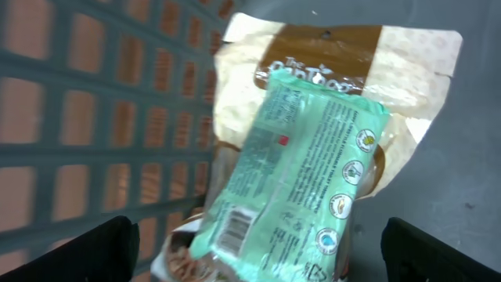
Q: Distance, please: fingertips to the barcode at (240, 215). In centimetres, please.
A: 5.2cm.
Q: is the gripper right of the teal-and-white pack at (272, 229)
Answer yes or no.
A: No.
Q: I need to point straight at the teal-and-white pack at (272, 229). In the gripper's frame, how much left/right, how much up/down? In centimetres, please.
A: Right 1.2cm / down 3.3cm.
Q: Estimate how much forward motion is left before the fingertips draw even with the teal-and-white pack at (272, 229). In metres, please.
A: 0.034m.
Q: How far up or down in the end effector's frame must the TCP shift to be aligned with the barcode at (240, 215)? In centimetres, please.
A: Down 3.0cm.
